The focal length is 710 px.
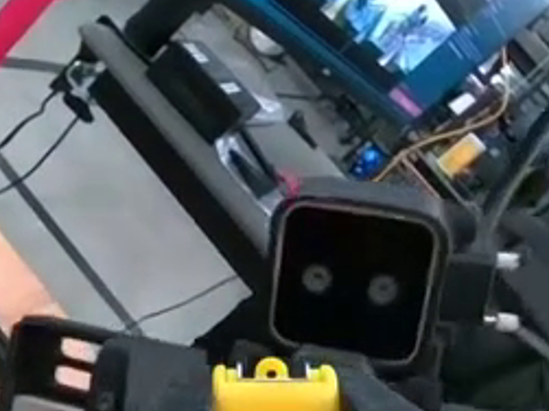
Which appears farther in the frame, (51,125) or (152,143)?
(51,125)

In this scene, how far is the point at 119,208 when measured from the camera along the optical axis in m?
2.771

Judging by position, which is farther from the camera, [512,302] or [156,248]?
[156,248]

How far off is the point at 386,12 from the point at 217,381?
2.956 ft

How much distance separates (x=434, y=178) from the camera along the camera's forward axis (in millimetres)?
3553

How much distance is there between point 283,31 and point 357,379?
0.778 meters

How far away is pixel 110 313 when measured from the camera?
2.216 meters

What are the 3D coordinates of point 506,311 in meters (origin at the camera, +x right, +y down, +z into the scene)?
(0.080, 0.038, 0.256)

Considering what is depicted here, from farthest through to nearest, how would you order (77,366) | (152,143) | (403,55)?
(403,55) → (152,143) → (77,366)

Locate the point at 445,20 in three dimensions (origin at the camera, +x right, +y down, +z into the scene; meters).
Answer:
(0.234, -0.256, 1.047)

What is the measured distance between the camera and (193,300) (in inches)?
107.42

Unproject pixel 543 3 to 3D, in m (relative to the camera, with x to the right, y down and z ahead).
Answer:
(0.414, -0.312, 1.182)

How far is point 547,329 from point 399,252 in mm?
87

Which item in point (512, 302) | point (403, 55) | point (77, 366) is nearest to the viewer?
point (77, 366)

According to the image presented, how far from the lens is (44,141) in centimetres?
268.8

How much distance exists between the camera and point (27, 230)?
85.96 inches

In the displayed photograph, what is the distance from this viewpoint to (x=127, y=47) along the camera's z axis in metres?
0.804

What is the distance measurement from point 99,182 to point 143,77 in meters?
2.084

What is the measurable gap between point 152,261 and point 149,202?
431mm

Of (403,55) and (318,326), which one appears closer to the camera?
(318,326)

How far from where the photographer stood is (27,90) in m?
2.915

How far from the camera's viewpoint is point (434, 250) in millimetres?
195

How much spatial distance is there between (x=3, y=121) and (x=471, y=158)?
215.8 cm
